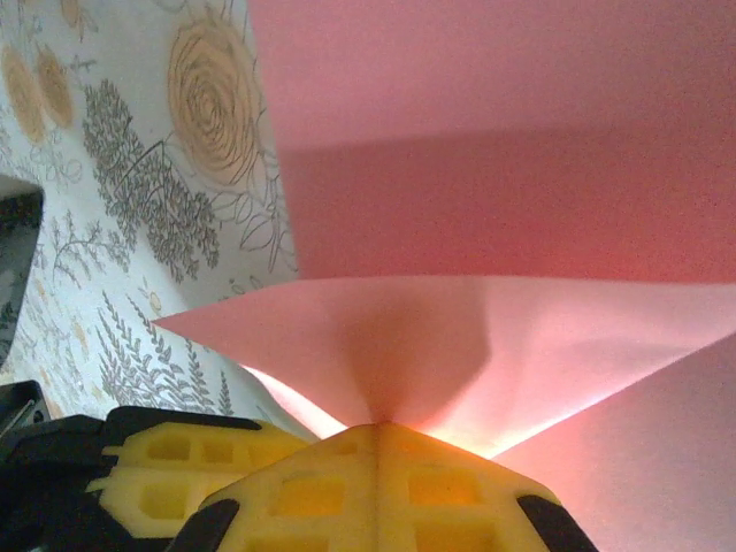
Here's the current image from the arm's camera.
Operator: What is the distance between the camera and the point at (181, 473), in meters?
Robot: approximately 0.100 m
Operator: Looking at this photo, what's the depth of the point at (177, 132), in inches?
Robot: approximately 4.9 in
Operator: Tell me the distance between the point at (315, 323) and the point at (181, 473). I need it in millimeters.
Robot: approximately 46 mm
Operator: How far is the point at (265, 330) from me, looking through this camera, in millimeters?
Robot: approximately 111 mm
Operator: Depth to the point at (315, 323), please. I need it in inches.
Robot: approximately 3.8 in
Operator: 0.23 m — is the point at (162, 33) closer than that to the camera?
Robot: yep
